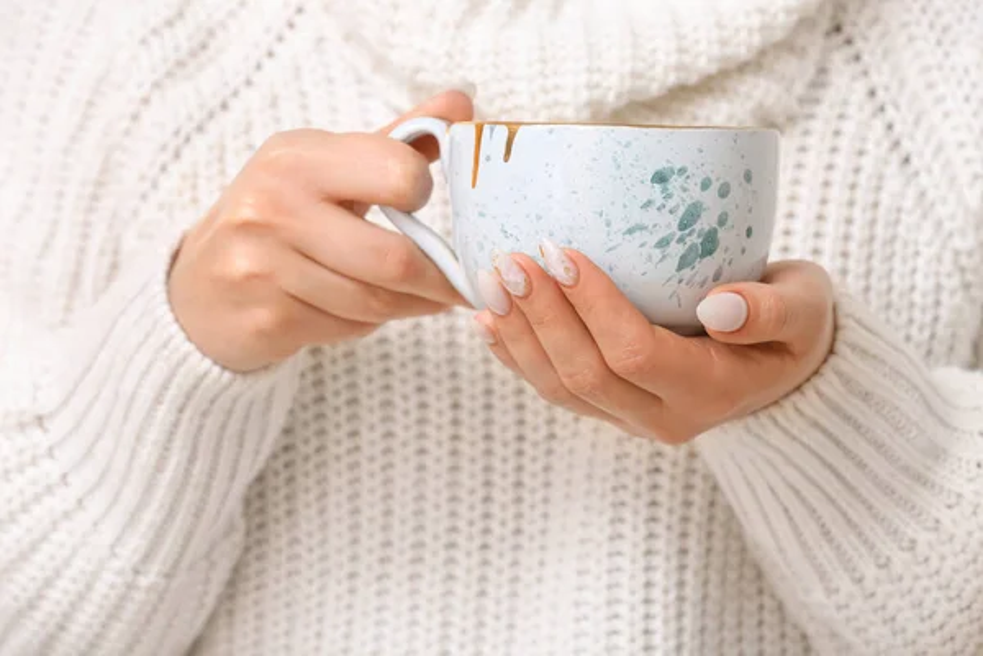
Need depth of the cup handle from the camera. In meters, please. 0.637 m
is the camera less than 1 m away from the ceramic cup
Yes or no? yes
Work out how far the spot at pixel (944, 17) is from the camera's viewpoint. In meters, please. 0.780 m
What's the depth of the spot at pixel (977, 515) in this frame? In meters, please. 0.724 m
